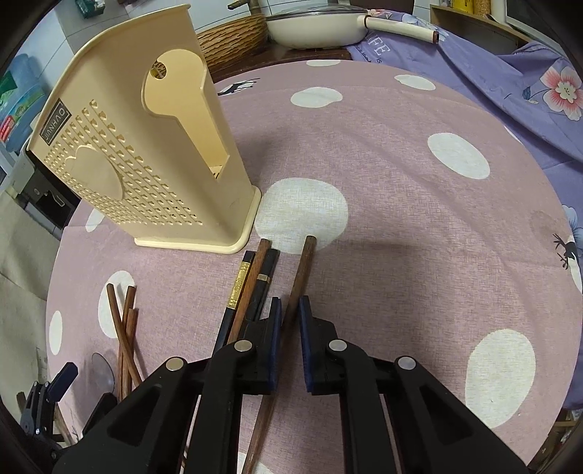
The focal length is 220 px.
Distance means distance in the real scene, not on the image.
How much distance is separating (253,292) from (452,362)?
131 mm

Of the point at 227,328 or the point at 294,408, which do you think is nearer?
the point at 294,408

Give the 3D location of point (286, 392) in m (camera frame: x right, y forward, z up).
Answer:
(-0.003, 0.107, -0.083)

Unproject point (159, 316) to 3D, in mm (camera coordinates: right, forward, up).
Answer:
(-102, 146, -55)

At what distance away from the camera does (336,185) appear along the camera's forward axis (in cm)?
16.8

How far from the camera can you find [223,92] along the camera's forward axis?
0.343 m

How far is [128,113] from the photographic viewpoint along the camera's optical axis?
0.185 feet

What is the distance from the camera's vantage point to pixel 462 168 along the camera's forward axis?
152 mm

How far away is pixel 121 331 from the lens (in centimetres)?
13.6

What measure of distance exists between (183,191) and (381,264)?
0.121m

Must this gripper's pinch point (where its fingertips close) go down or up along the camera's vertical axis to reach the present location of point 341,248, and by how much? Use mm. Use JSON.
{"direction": "up", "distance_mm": 34}

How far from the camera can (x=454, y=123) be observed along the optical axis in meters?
0.185

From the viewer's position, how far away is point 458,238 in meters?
0.126

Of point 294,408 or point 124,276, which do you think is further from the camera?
point 124,276

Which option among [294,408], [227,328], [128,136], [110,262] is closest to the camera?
[128,136]

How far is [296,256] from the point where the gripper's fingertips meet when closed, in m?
0.035

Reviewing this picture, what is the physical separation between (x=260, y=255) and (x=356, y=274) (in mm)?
63

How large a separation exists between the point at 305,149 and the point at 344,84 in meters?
0.178

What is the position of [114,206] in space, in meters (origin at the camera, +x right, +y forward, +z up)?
(-0.133, 0.128, 0.030)

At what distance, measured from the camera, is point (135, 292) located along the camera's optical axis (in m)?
0.162

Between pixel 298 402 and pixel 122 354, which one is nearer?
pixel 298 402

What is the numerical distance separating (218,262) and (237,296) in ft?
0.114

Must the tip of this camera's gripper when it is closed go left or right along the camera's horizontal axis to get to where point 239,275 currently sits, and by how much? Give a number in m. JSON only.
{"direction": "left", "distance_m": 0.035}

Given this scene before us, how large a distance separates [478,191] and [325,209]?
0.139 metres

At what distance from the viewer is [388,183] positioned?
0.523 feet

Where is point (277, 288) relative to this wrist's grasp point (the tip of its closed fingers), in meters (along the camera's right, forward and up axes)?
(-0.010, 0.010, 0.010)

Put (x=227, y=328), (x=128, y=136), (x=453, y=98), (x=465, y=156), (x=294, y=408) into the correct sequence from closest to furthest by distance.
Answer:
1. (x=128, y=136)
2. (x=294, y=408)
3. (x=227, y=328)
4. (x=465, y=156)
5. (x=453, y=98)
